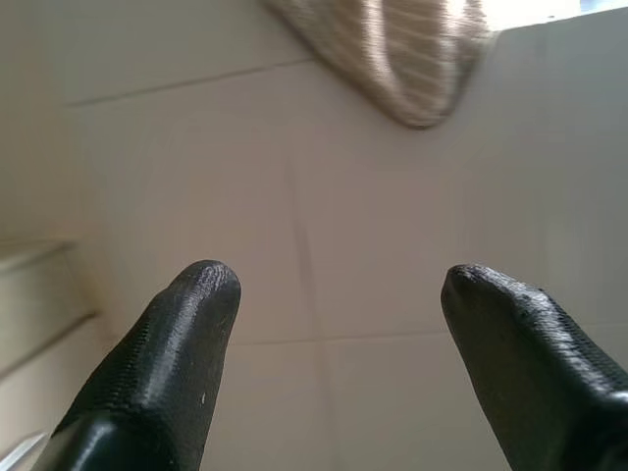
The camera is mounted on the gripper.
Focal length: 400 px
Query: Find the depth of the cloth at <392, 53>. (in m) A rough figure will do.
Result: 0.28
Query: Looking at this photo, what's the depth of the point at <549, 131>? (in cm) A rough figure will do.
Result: 30
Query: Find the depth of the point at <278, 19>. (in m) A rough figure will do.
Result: 0.30
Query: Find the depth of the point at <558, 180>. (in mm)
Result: 306
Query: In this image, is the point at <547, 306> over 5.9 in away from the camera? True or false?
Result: false
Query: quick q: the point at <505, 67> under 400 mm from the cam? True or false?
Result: true
